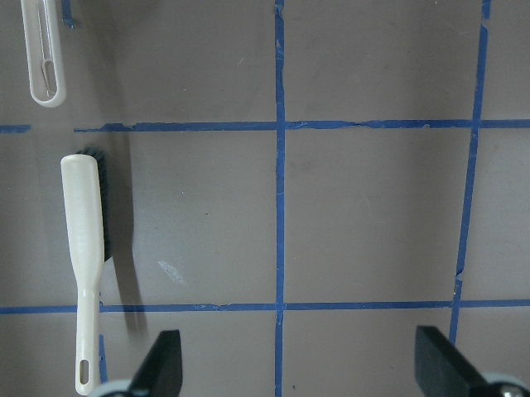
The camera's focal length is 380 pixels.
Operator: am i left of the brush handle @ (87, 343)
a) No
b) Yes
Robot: a
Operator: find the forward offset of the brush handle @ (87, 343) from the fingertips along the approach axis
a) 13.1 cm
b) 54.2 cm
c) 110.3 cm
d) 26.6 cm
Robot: d
